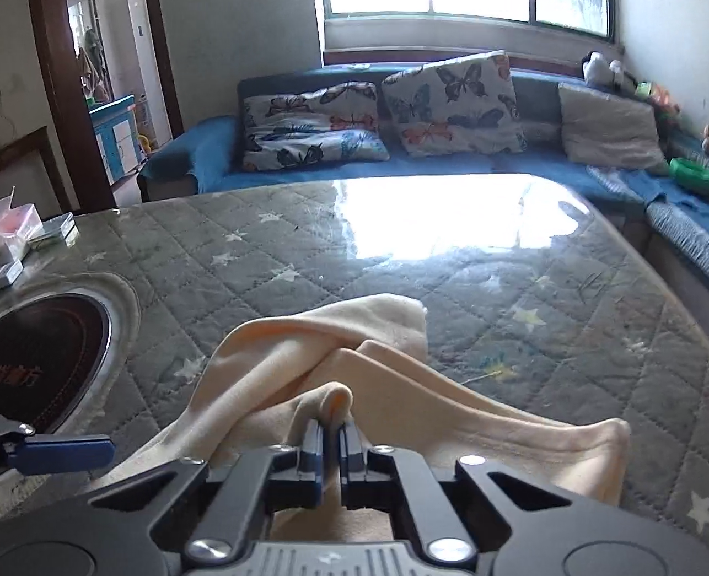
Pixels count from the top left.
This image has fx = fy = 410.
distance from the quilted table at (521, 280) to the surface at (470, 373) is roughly 12 centimetres
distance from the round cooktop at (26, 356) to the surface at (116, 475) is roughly 21 centimetres
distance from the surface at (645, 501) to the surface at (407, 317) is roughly 18 centimetres
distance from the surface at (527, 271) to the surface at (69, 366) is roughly 39 centimetres
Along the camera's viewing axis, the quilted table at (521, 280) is 32 centimetres out.
